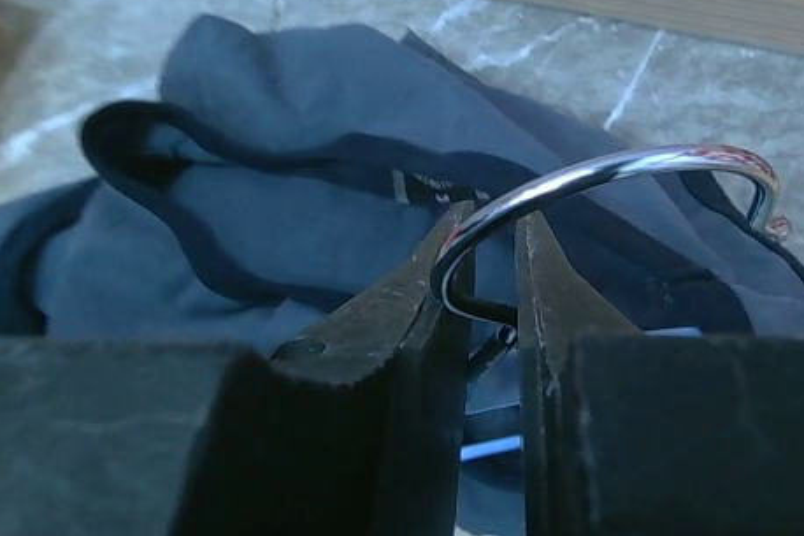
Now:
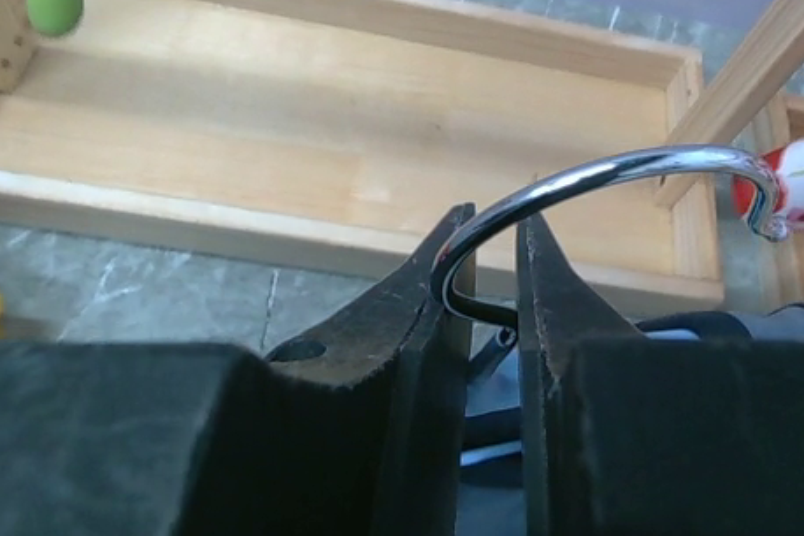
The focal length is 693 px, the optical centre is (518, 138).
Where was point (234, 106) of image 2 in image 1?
out of view
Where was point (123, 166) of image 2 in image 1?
out of view
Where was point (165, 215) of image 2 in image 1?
out of view
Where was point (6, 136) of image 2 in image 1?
out of view
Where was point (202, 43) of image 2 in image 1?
out of view
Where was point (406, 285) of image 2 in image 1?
on the gripper
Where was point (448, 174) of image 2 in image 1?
out of view
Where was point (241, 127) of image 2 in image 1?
out of view
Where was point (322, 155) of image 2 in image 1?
out of view
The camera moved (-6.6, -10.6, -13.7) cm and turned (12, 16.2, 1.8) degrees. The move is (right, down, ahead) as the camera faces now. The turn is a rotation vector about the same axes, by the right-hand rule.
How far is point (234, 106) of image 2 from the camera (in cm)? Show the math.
Same point in image 1: out of view, so can't triangulate
Depth by eye ≈ 54.3 cm
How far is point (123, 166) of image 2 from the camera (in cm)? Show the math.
Same point in image 1: out of view, so can't triangulate
Depth by eye ≈ 49.7 cm
